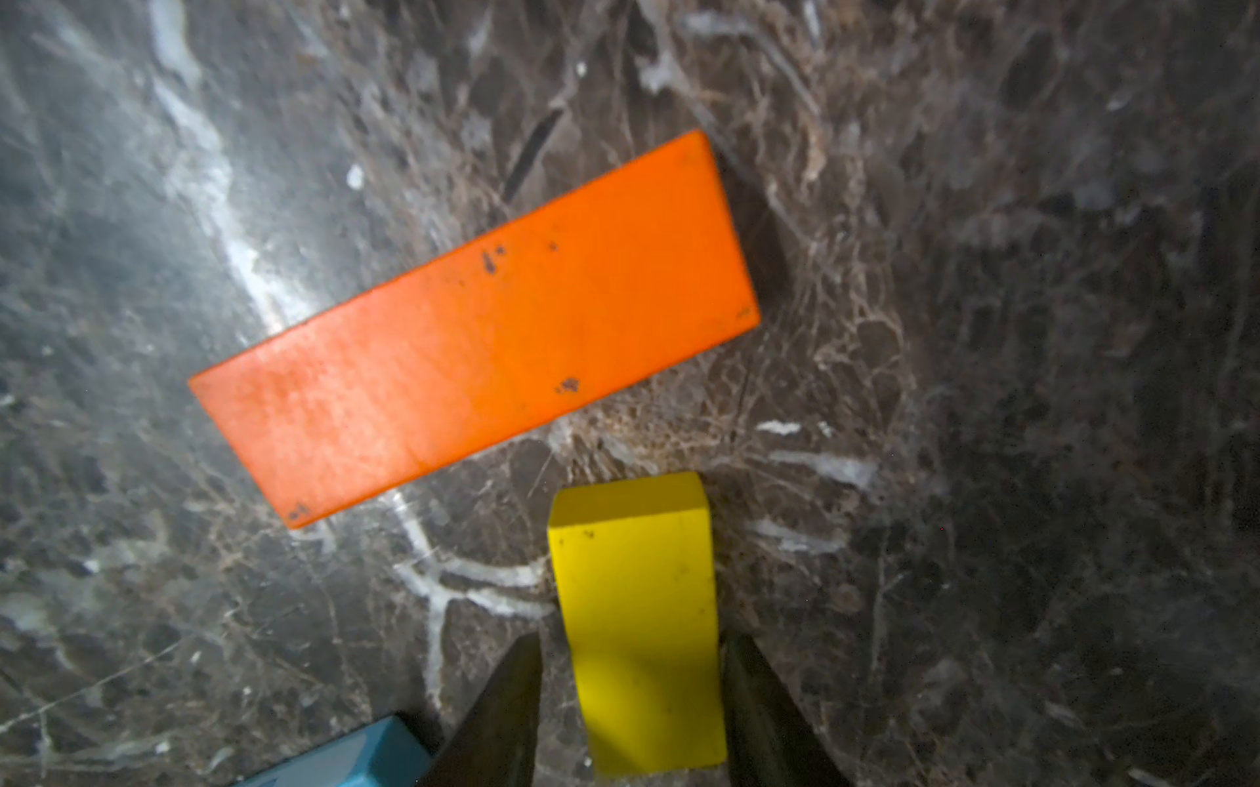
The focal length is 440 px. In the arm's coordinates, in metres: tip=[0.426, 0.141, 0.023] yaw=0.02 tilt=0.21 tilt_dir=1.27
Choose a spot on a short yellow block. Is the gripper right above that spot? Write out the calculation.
Short yellow block: at (636, 612)
Going straight down, the gripper lands at: (626, 656)
Offset right in the image ≈ 0.001 m
Offset up in the image ≈ 0.016 m
Image right, in the arm's axes = (cos(yaw), sin(yaw)) = (cos(0.02), sin(0.02)) = (1.000, 0.020)
Image up, in the arm's axes = (-sin(yaw), cos(yaw)) = (-0.020, 1.000)
Move = offset right · image right + offset up · image up = 0.001 · (1.000, 0.020) + 0.016 · (-0.020, 1.000) = (0.001, 0.016) m
Target = tip + move = (0.426, 0.141) + (0.001, 0.016) = (0.427, 0.157) m
Distance to move = √(0.001² + 0.016²) = 0.016 m
Lined up (within 0.02 m)? 0.016 < 0.02, so yes
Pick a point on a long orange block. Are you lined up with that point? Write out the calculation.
Long orange block: at (478, 325)
Going straight down, the gripper lands at: (626, 656)
Offset right in the image ≈ -0.024 m
Offset up in the image ≈ 0.066 m
Image right, in the arm's axes = (cos(yaw), sin(yaw)) = (cos(0.02), sin(0.02)) = (1.000, 0.020)
Image up, in the arm's axes = (-sin(yaw), cos(yaw)) = (-0.020, 1.000)
Move = offset right · image right + offset up · image up = -0.024 · (1.000, 0.020) + 0.066 · (-0.020, 1.000) = (-0.025, 0.066) m
Target = tip + move = (0.426, 0.141) + (-0.025, 0.066) = (0.401, 0.207) m
Distance to move = √((-0.025)² + 0.066²) = 0.071 m
Lined up (within 0.02 m)? 0.071 ≥ 0.02, so no
